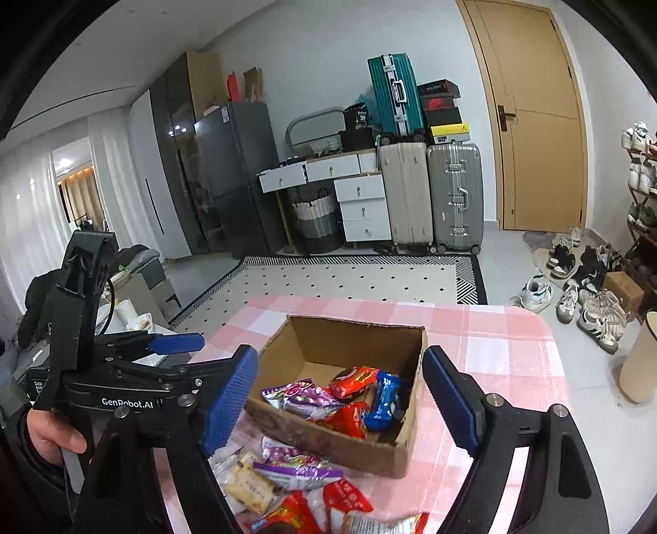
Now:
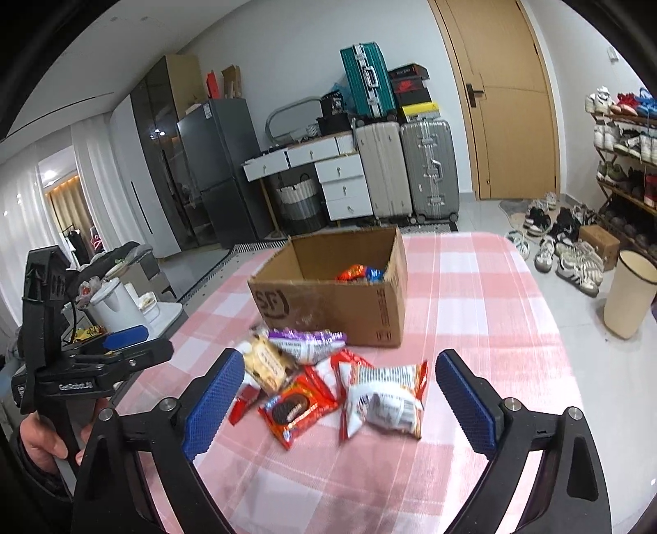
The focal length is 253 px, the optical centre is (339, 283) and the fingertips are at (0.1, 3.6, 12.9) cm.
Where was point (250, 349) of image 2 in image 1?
[233, 478]
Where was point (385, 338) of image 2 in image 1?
[388, 473]
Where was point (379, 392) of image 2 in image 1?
out of view
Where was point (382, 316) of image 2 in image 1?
[388, 462]
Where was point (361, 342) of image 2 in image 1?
[360, 467]
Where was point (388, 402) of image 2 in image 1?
out of view
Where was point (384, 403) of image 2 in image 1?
out of view
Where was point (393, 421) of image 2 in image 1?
out of view
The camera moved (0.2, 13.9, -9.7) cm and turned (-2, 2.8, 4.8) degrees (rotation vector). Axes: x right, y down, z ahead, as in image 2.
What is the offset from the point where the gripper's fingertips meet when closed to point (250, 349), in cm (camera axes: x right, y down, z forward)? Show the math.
Match in image 1: (233, 478)
Lens distortion: too large to triangulate
Depth by eye ≈ 29.8 cm
Right of the camera ≈ -11.4 cm
Down from the camera ≈ 8.4 cm
From the fingertips = (right, down, depth) - fingertips = (-11.4, 8.4, 29.8) - (0.1, 3.6, 12.9) = (-11.5, 4.8, 16.9) cm
If I closed now, would that point be between the fingertips? no
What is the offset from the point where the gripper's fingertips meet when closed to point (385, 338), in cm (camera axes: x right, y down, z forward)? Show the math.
Match in image 1: (388, 473)
Lens distortion: too large to triangulate
Depth by eye ≈ 34.6 cm
Right of the camera ≈ 6.5 cm
Down from the camera ≈ 7.7 cm
From the fingertips = (right, down, depth) - fingertips = (6.5, 7.7, 34.6) - (0.1, 3.6, 12.9) = (6.4, 4.1, 21.7) cm
If I closed now, would that point be between the fingertips? no
